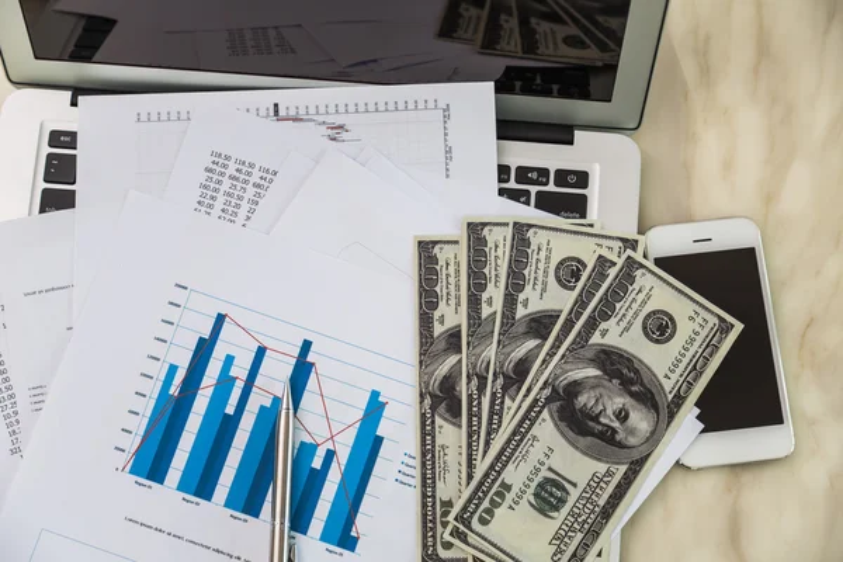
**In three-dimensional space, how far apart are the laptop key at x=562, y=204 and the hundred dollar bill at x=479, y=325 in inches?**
3.0 inches

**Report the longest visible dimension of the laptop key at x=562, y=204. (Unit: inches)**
1.1 inches

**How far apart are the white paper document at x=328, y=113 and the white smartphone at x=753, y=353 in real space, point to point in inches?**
9.7 inches

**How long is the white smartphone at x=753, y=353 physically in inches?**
4.8 inches

